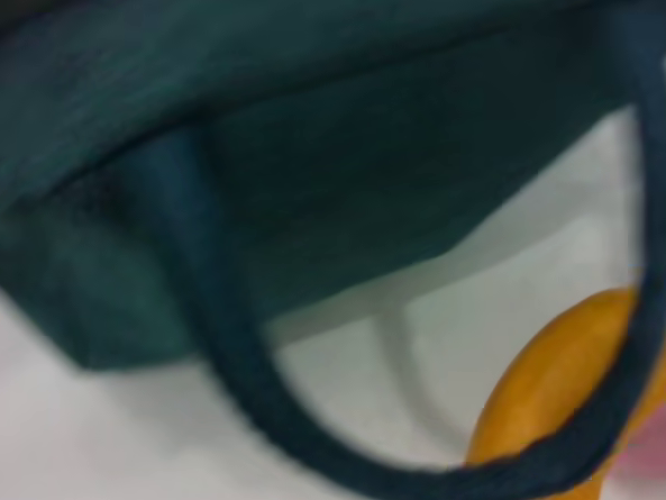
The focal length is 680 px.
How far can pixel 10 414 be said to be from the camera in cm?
31.5

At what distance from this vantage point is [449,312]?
326 mm

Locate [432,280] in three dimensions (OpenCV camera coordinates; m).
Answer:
(0.049, 0.015, 0.331)

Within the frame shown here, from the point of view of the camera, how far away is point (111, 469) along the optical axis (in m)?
0.307

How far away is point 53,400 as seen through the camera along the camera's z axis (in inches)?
12.51

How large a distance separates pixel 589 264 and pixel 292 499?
17.9 cm

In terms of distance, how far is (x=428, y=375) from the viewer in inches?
12.49

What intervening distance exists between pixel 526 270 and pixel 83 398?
0.218 metres

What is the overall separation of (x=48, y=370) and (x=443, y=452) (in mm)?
186

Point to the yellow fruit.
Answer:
(543,393)

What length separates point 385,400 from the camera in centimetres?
31.5

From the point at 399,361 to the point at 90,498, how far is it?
0.149m

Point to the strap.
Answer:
[644,315]

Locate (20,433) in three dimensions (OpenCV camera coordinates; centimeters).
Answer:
(-14.0, 8.3, 31.3)

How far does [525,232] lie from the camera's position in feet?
1.112

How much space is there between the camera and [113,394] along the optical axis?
0.318 meters
